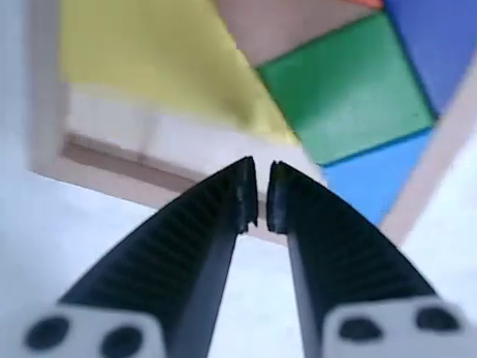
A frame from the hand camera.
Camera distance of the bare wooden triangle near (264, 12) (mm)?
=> Approx. 126 millimetres
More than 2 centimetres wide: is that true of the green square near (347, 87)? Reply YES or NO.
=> YES
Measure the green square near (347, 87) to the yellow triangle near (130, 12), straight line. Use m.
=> Approx. 0.065 metres
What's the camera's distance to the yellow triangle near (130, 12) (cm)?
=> Approx. 13.0 centimetres
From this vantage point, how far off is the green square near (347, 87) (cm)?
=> Approx. 13.4 centimetres
